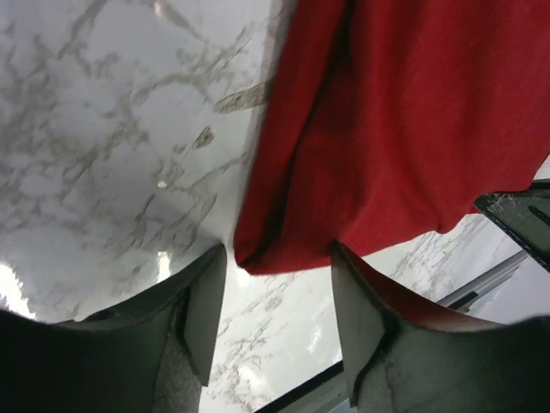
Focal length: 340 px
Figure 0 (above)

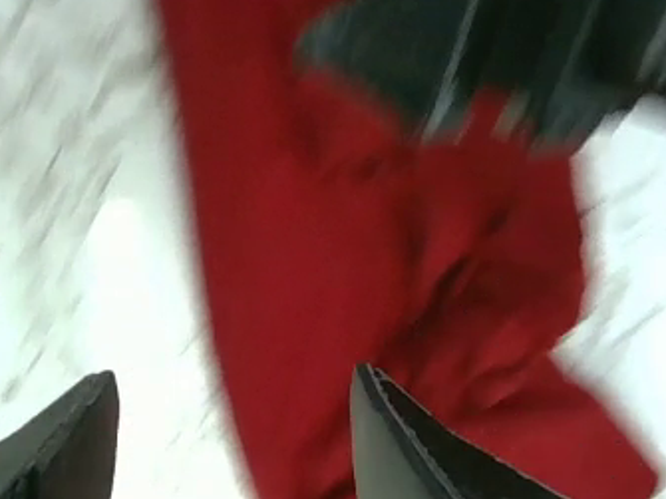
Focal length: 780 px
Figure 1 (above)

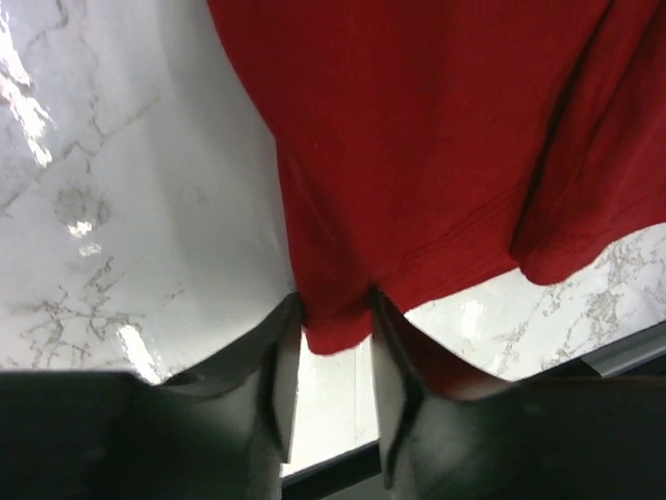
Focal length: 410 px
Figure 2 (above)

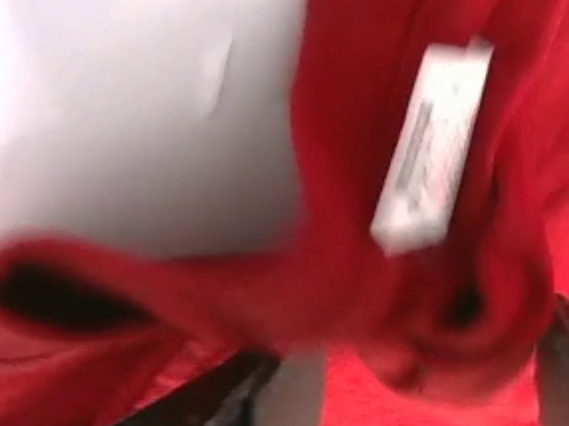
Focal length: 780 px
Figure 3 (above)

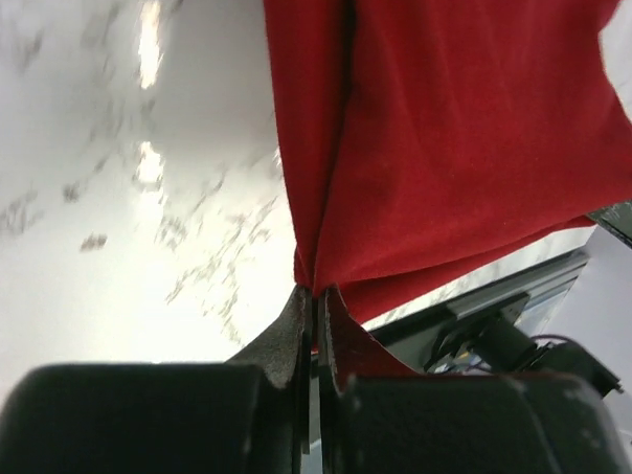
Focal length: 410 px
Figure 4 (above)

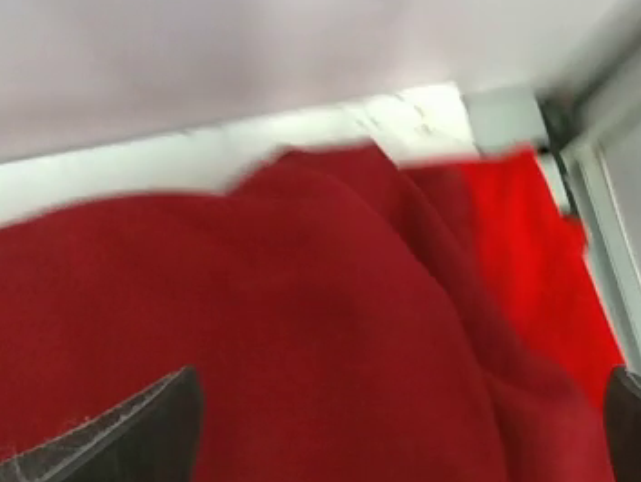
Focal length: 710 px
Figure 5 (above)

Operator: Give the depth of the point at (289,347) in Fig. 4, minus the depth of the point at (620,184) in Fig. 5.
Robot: -196 millimetres.
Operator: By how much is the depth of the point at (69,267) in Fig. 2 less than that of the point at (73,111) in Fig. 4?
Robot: 34 millimetres.
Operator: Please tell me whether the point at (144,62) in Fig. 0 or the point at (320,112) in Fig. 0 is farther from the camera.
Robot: The point at (320,112) in Fig. 0.
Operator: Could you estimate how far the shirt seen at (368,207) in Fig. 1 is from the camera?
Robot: 382 millimetres.
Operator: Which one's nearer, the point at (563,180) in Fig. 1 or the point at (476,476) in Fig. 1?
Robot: The point at (476,476) in Fig. 1.
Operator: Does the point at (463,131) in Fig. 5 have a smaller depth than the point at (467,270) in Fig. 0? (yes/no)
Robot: Yes.
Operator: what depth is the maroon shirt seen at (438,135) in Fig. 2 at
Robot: 129 millimetres.
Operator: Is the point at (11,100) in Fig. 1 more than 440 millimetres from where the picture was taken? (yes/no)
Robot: No.
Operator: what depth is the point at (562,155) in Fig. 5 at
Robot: 289 millimetres.
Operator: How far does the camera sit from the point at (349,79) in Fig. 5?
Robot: 241 millimetres.
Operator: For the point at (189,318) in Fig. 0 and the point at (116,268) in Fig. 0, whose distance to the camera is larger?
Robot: The point at (116,268) in Fig. 0.
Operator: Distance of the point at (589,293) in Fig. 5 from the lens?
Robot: 224 millimetres.
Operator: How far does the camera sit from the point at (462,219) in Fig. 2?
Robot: 152 millimetres.
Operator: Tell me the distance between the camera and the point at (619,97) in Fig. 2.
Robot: 133 millimetres.
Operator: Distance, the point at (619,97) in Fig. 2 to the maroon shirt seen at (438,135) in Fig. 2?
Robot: 63 millimetres.
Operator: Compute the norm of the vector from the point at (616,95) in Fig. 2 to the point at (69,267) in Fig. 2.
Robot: 177 millimetres.
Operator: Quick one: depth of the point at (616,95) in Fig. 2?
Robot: 133 millimetres.
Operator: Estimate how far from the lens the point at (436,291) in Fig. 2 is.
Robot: 170 millimetres.
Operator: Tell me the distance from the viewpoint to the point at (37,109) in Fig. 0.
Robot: 82 millimetres.
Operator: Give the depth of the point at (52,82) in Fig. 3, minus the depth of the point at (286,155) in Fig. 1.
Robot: -253 millimetres.
